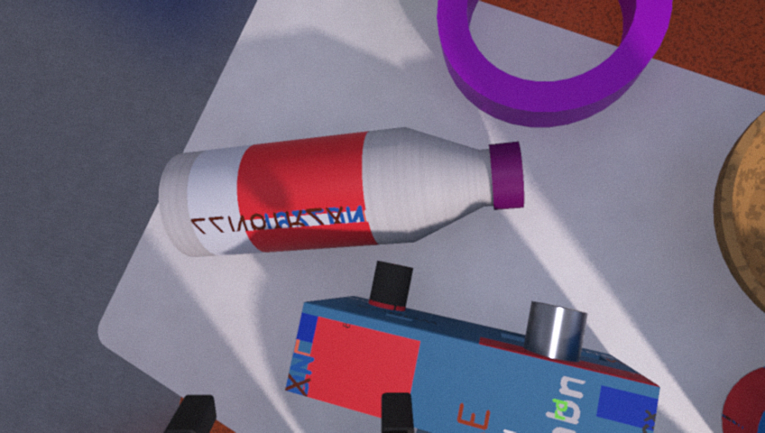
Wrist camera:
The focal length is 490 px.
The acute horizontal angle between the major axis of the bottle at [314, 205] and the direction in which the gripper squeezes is 2°.
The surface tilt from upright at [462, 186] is 59°.
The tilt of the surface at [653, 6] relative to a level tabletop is 0°.
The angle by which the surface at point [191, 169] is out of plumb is 63°.
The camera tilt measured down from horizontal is 76°.
